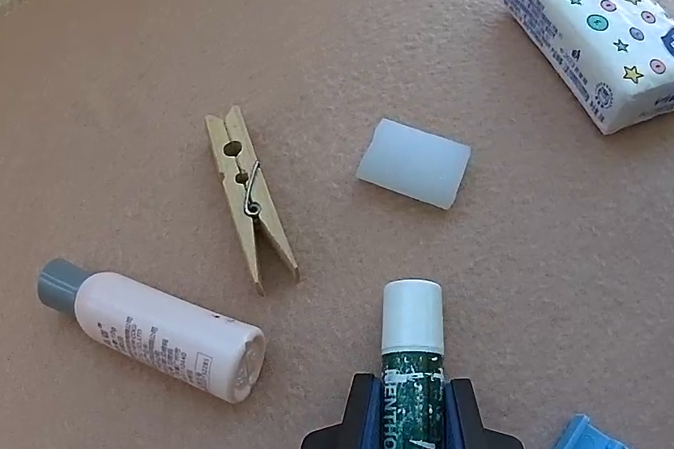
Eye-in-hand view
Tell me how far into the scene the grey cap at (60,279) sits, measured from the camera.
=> Roughly 117 mm
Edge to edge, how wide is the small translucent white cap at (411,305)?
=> Roughly 15 mm
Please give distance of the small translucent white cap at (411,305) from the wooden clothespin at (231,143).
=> Roughly 73 mm
